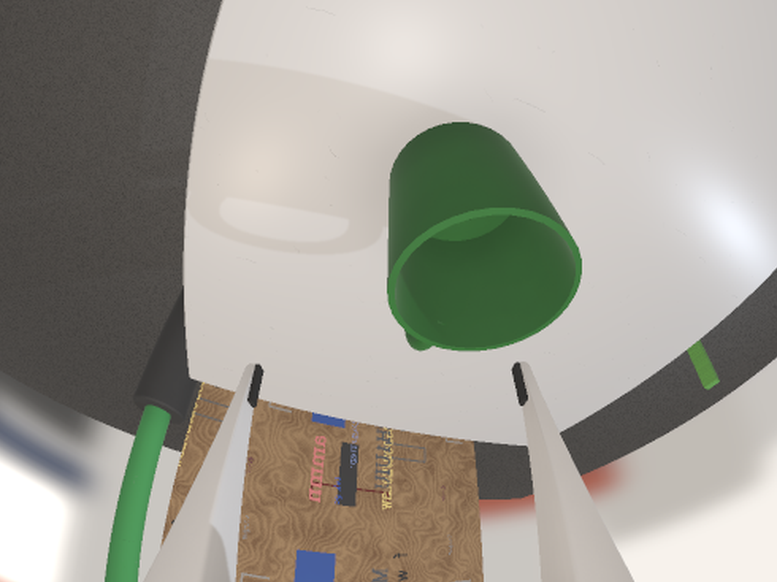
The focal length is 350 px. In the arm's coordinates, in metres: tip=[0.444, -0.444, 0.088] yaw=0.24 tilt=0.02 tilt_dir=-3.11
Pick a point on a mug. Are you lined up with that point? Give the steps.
Mug: at (478, 257)
Where the gripper would land: (390, 199)
Offset right in the picture ~ 0.053 m
Offset up in the picture ~ -0.025 m
Picture right, in the arm's axes = (cos(yaw), sin(yaw)) = (cos(0.24), sin(0.24)) = (0.971, 0.238)
Picture up, in the arm's axes = (-sin(yaw), cos(yaw)) = (-0.238, 0.971)
Move = offset right * picture right + offset up * picture up = 0.053 * (0.971, 0.238) + (-0.025) * (-0.238, 0.971) = (0.057, -0.012) m
New position = tip + move = (0.444, -0.444) + (0.057, -0.012) = (0.501, -0.456) m
Distance to move = sqrt(0.057**2 + (-0.012)**2) = 0.058 m
Lined up (within 0.02 m)? 0.058 >= 0.02, so no
